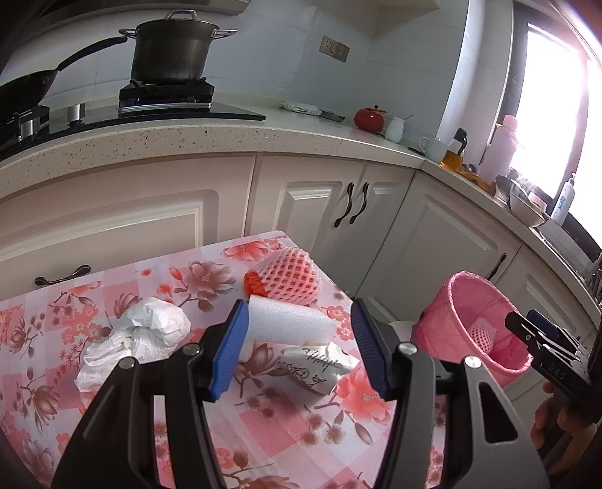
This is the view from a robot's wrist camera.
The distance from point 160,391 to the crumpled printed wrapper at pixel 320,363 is 174 mm.
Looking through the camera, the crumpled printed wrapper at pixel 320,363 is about 208 mm away.
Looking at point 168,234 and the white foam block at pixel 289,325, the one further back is point 168,234.
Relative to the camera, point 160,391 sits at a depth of 61 mm.
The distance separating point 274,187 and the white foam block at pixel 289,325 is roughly 275 mm.
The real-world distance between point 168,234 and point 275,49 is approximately 842 mm.
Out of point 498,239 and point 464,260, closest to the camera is point 498,239.
